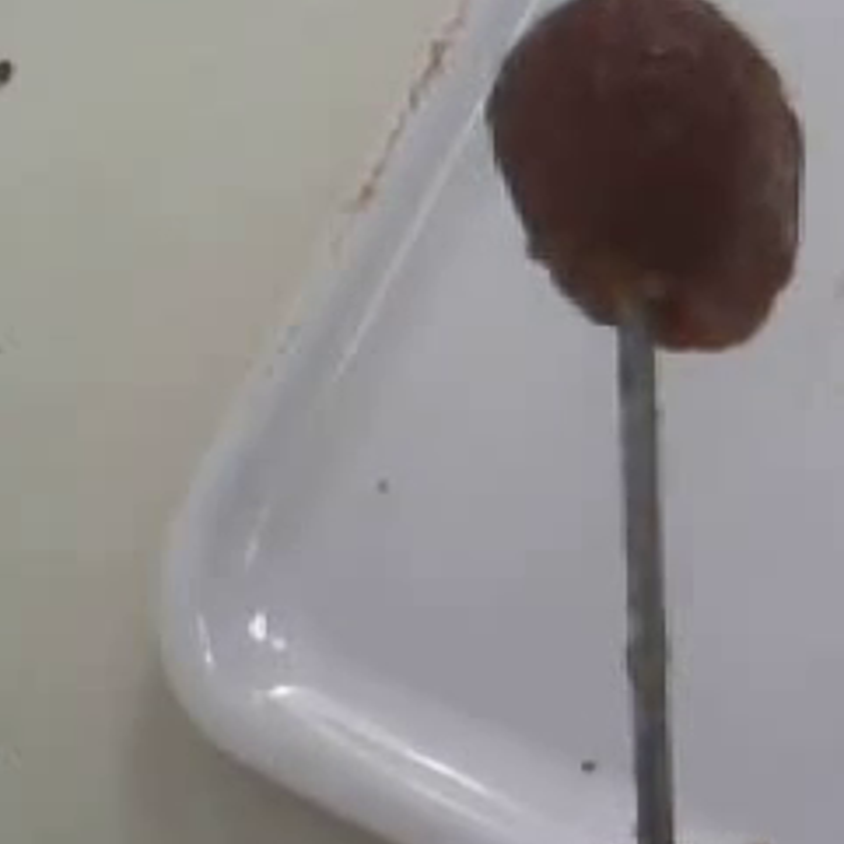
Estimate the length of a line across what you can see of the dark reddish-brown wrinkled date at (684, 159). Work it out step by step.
True span ≈ 1.8 cm
Endpoints: (523, 220), (792, 119)
Span in pixels = √((792 − 523)² + (220 − 119)²) = 287 px
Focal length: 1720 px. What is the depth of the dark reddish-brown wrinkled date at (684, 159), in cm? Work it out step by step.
Depth = focal length × true span ÷ span in pixels = 1720 × 1.8 ÷ 287 = 10.8 cm
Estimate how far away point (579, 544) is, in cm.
24.0
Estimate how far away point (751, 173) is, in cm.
10.9
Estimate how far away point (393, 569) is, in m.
0.249
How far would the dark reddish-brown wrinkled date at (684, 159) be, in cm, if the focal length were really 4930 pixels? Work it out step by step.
Depth = focal length × true span ÷ span in pixels = 4930 × 1.8 ÷ 287 = 30.9 cm
